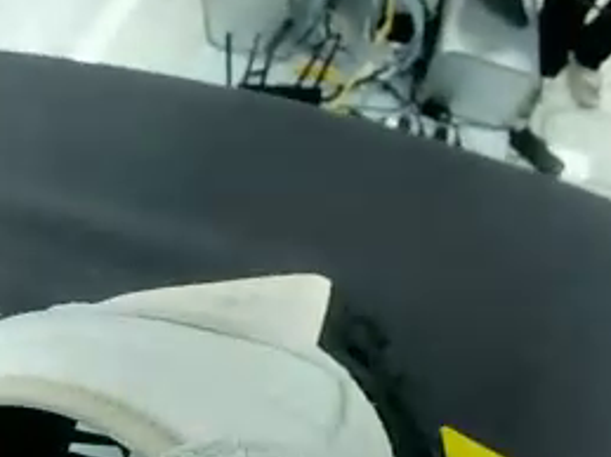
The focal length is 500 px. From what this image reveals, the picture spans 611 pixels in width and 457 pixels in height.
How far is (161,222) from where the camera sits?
0.316m

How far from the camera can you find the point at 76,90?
1.166 feet

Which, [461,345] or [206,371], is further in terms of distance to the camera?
[461,345]

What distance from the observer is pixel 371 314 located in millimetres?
297

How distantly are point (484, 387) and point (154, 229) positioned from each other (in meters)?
0.231

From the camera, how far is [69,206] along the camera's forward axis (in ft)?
1.046

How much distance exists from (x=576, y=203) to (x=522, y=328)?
11.2 centimetres

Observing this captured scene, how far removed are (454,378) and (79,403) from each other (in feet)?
0.836

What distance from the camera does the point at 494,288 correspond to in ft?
1.004

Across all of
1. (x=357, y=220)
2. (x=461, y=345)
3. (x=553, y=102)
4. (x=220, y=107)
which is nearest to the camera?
(x=461, y=345)

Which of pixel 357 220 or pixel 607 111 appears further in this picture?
pixel 607 111

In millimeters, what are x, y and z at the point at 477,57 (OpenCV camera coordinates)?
(343, -358, 941)

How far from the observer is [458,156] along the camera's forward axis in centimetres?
34.3

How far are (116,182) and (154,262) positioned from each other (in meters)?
0.066

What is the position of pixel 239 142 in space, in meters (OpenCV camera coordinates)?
(-0.047, -0.059, 0.341)

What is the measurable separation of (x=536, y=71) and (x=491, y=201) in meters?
0.764

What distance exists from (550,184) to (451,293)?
0.121 m

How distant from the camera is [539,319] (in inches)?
11.76

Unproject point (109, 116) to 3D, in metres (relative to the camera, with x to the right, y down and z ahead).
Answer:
(-0.148, -0.082, 0.347)

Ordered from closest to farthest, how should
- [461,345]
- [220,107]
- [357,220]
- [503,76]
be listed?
[461,345], [357,220], [220,107], [503,76]

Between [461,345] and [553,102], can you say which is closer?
[461,345]

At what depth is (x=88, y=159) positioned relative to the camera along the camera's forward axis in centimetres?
33.3

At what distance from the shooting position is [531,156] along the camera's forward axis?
1189 millimetres
